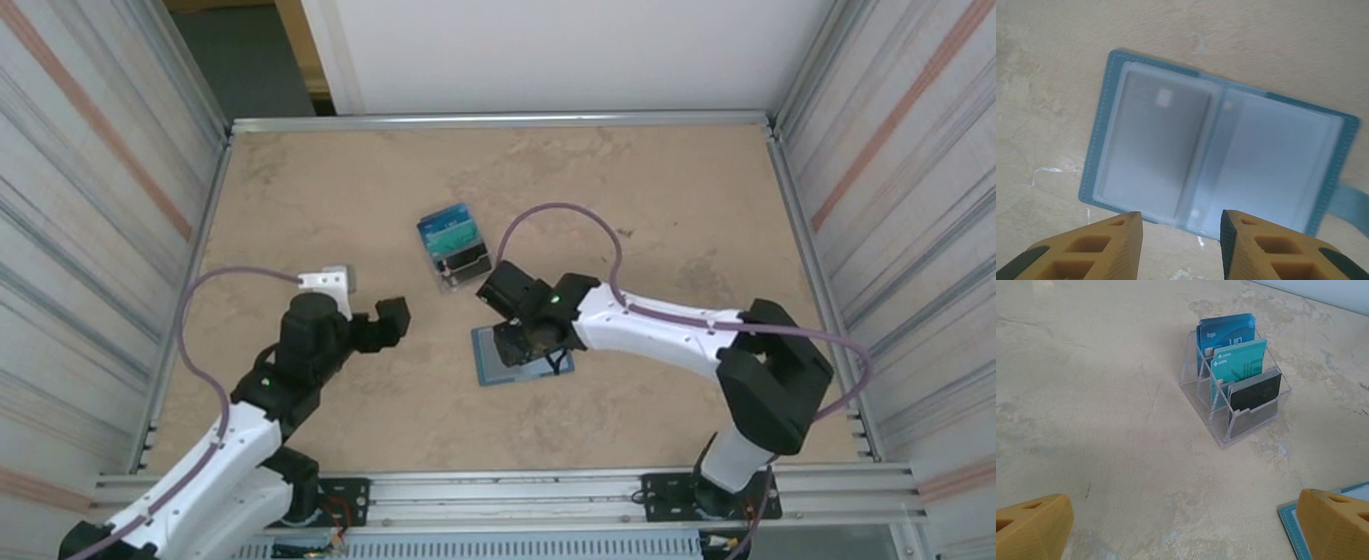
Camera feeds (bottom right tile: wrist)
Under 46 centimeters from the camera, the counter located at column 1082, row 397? yes
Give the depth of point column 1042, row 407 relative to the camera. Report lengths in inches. Estimated at 8.5 inches.
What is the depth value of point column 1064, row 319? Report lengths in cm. Approximately 27.8 centimeters.
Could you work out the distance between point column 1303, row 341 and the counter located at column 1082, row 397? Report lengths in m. Straight line: 0.418 meters.
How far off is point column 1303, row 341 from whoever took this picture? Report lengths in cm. The camera is 43.8 centimeters from point column 1303, row 341.
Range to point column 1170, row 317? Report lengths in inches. 13.6 inches.
